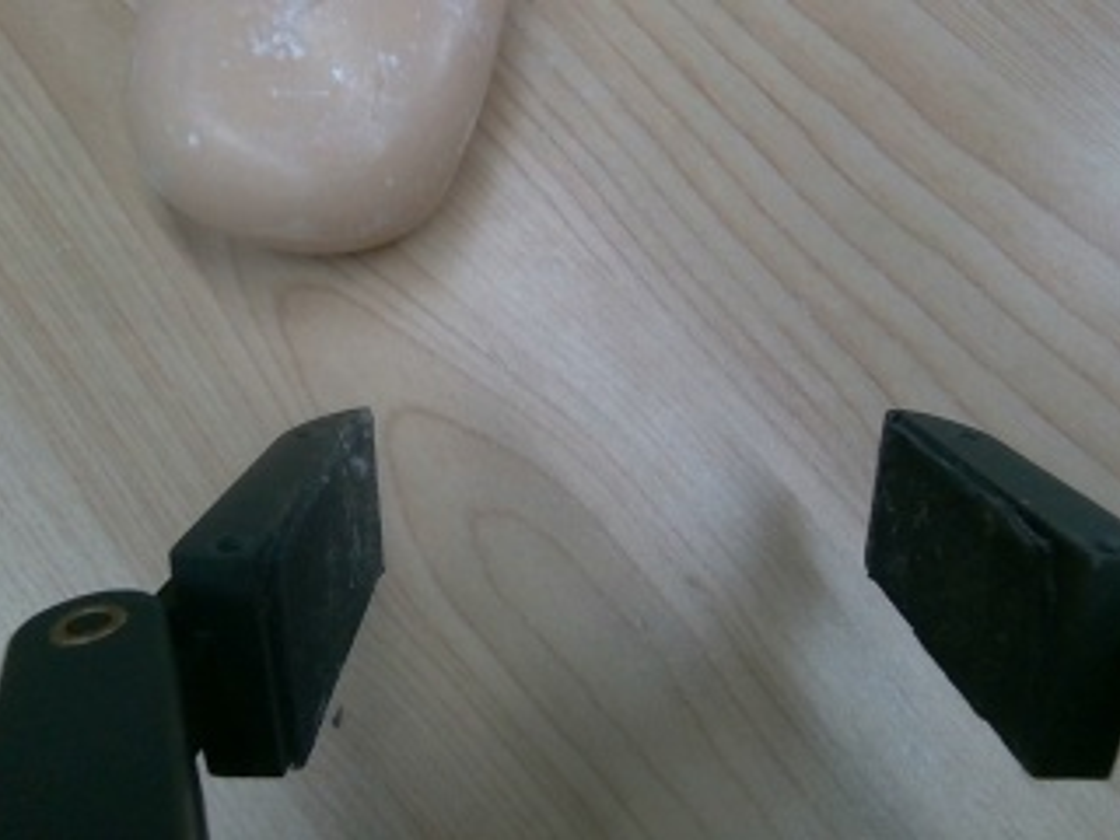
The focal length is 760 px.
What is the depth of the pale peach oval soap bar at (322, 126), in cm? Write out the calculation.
Real span ≈ 5.1 cm
Edge pixels: (134, 126), (470, 126)
Apparent span = 470 - 134 = 336 px
Distance = focal length · real span / apparent span = 760 · 5.1 / 336 = 11.5 cm
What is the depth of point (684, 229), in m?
0.14
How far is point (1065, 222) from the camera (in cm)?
13.8
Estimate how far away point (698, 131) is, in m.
0.14
